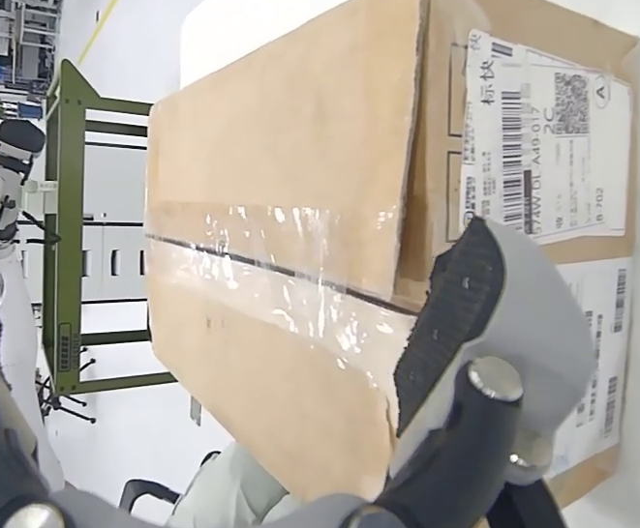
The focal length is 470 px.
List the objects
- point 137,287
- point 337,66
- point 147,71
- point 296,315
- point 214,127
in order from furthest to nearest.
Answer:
point 147,71 → point 137,287 → point 214,127 → point 296,315 → point 337,66

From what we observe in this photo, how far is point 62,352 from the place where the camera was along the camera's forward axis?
90.4 centimetres

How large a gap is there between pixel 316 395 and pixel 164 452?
2657 millimetres

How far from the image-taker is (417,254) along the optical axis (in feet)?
0.57

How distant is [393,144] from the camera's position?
171mm

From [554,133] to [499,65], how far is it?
45 mm

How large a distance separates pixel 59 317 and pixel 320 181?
0.88m

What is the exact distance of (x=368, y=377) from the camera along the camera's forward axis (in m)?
0.19

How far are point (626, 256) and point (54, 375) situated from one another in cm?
99.8

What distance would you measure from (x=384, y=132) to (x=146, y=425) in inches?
117.37

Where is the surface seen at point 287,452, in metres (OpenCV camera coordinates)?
(-0.019, 0.097, 0.247)

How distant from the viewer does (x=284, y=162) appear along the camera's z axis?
0.23m

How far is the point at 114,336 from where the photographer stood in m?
1.33

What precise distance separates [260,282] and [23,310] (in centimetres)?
51.7

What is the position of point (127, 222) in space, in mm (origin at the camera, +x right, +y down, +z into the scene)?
(-886, -181, 1988)

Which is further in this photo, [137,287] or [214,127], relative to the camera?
[137,287]

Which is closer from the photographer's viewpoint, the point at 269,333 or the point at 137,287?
the point at 269,333

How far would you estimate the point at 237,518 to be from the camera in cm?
82.8

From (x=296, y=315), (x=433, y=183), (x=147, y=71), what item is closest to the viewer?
(x=433, y=183)

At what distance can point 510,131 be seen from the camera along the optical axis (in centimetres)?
19.0

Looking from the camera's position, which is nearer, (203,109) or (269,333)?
(269,333)

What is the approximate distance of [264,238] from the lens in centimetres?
25.0

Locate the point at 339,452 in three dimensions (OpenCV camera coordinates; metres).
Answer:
(0.007, 0.081, 0.210)
